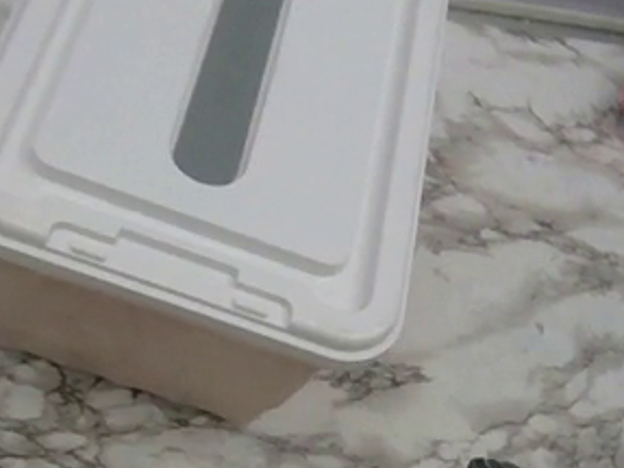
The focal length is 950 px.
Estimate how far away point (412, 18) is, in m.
0.520
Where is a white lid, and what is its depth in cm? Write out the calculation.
Pixel: (129, 83)
Edge pixels: (11, 17), (421, 181)
Apparent size = sqrt((421 - 11)**2 + (181 - 17)**2) = 442 px
Actual size ~ 21.0 cm
Distance from the camera = focal length * actual size / apparent size = 950 * 21.0 / 442 = 45.1 cm
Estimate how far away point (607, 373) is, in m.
0.654
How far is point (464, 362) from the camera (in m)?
0.622
